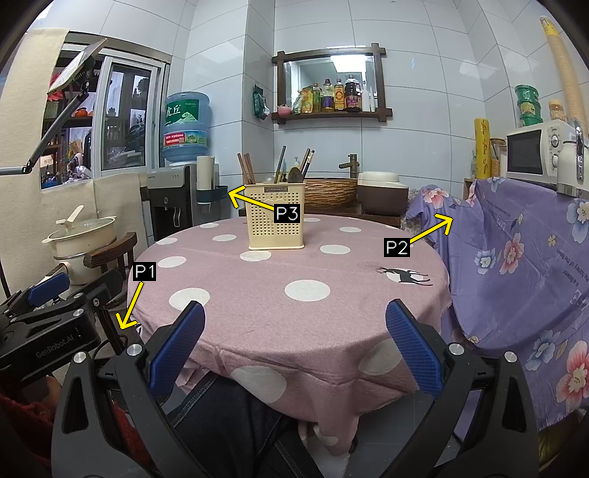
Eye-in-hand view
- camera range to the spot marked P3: 124 centimeters
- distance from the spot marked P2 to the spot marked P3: 112 centimeters
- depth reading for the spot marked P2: 79 centimeters
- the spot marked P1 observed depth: 81 centimeters
